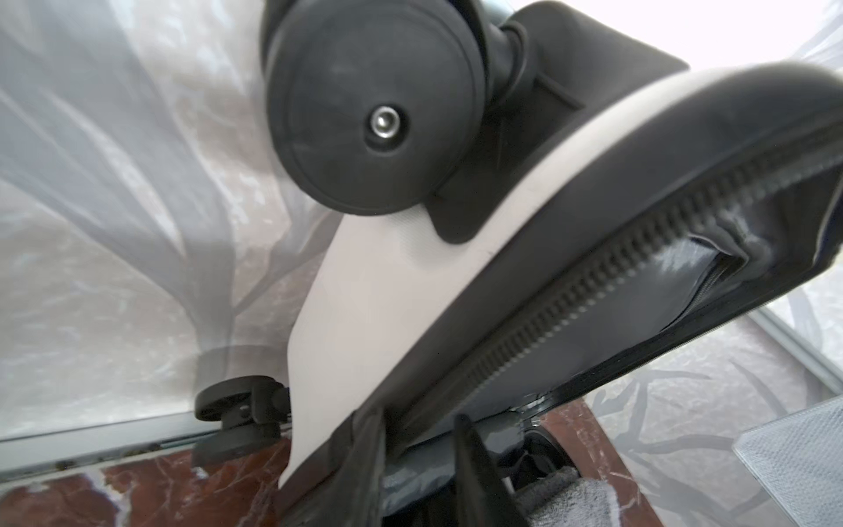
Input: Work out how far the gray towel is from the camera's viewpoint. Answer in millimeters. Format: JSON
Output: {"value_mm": 303}
